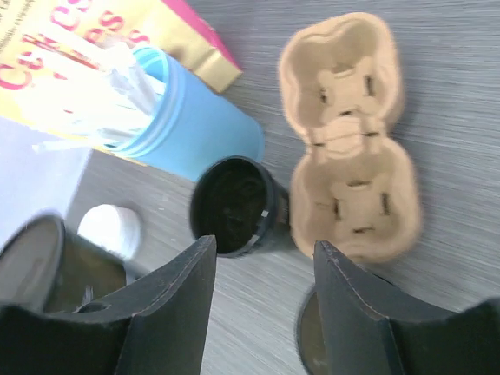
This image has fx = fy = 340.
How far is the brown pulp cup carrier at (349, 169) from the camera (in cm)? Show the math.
True size ~ 21.1 cm
Opposite edges: (333, 18), (360, 261)
Size in the image = sqrt((360 - 333)**2 + (261 - 18)**2) = 244 px
Depth = focal length * true size / size in the image = 340 * 21.1 / 244 = 29.4 cm
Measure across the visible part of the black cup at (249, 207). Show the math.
True size ~ 9.1 cm
Opposite edges: (190, 207), (287, 207)
Size in the image = 287 - 190 = 97 px
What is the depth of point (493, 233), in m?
0.28
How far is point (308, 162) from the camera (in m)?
0.31
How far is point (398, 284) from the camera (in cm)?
30.6
